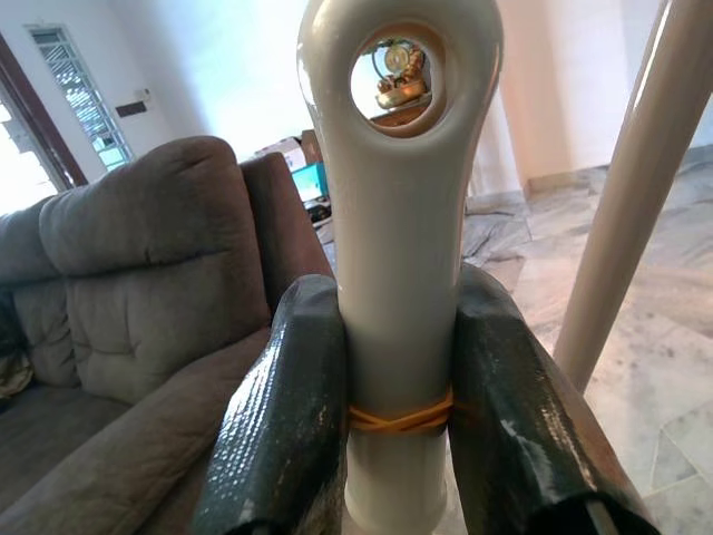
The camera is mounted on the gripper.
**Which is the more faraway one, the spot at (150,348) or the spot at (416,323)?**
spot at (150,348)

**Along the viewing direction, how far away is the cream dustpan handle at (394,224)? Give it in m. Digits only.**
0.066

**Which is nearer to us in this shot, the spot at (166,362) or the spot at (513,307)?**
spot at (513,307)

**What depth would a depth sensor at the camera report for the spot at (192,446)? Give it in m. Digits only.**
0.783

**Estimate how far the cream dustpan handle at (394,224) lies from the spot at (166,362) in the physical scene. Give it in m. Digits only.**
0.938

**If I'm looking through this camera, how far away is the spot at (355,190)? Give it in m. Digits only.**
0.066

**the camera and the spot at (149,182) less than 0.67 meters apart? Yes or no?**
no

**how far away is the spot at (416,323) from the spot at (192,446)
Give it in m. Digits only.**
0.827

